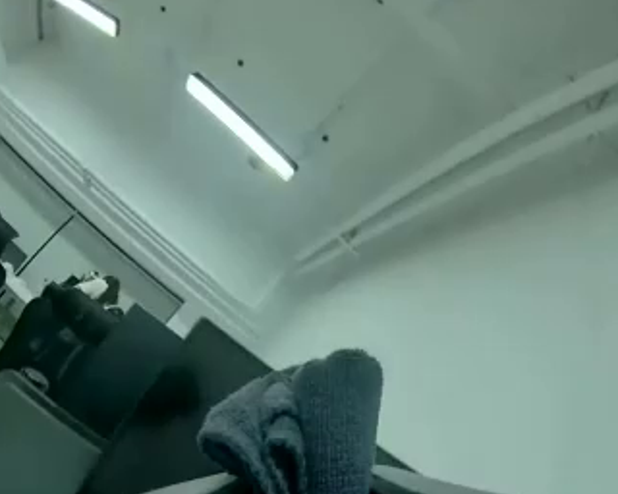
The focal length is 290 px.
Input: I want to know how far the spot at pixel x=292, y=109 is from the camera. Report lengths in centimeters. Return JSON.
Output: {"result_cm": 270.5}
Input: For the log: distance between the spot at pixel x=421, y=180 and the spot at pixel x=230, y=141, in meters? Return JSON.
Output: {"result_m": 2.167}
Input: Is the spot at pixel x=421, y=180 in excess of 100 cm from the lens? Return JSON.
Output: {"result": true}
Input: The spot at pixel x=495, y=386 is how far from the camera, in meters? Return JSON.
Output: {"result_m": 0.854}
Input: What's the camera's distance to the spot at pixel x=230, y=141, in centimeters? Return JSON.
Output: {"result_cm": 318.7}
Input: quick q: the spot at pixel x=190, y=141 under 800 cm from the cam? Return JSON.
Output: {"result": true}
